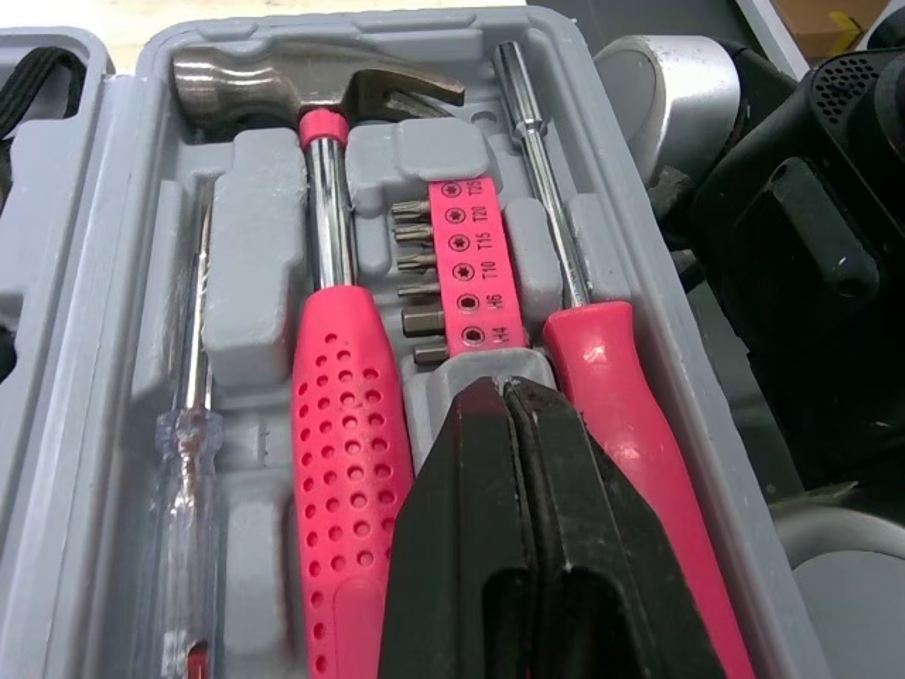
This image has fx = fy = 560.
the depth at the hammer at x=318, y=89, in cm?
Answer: The camera is 14cm from the hammer at x=318, y=89.
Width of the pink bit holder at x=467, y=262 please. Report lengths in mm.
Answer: It's about 15mm across.
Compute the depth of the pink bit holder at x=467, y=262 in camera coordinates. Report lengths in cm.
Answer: About 12cm from the camera.
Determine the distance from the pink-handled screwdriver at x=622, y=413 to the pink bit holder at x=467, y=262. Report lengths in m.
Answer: Around 0.04m.
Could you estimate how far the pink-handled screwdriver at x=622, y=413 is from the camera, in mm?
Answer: Roughly 104mm from the viewpoint.
